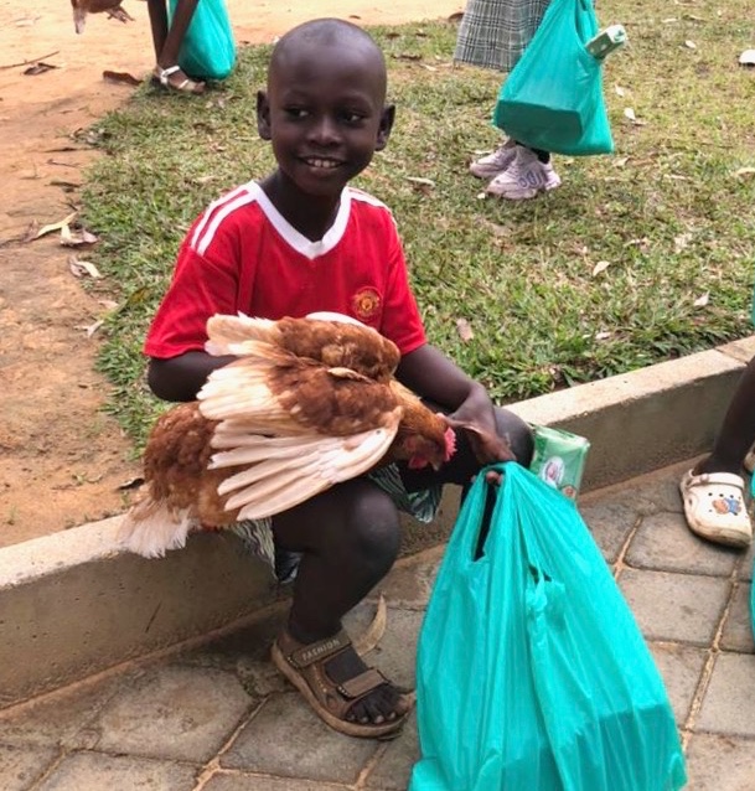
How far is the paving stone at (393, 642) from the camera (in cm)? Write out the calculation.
Endpoints: (402, 608), (394, 682)
Real span ≈ 17.3 cm
Span in the image = √((402 - 394)² + (682 - 608)²) = 74 px
Focal length ≈ 1150 px
Distance from the camera = focal length × real span / span in the image = 1150 × 17.3 / 74 = 268.9 cm
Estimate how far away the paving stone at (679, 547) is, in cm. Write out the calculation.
Endpoints: (630, 544), (737, 555)
Real span ≈ 28.8 cm
Span in the image = √((737 - 630)² + (555 - 544)²) = 108 px
Distance from the camera = focal length × real span / span in the image = 1150 × 28.8 / 108 = 306.7 cm
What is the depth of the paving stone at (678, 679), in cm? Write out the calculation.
Endpoints: (679, 645), (679, 726)
Real span ≈ 18.5 cm
Span in the image = 726 - 645 = 81 px
Distance from the camera = focal length × real span / span in the image = 1150 × 18.5 / 81 = 262.7 cm
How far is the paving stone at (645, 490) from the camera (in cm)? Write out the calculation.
Endpoints: (608, 493), (690, 467)
Real span ≈ 24.9 cm
Span in the image = √((690 - 608)² + (493 - 467)²) = 86 px
Distance from the camera = focal length × real span / span in the image = 1150 × 24.9 / 86 = 333.0 cm
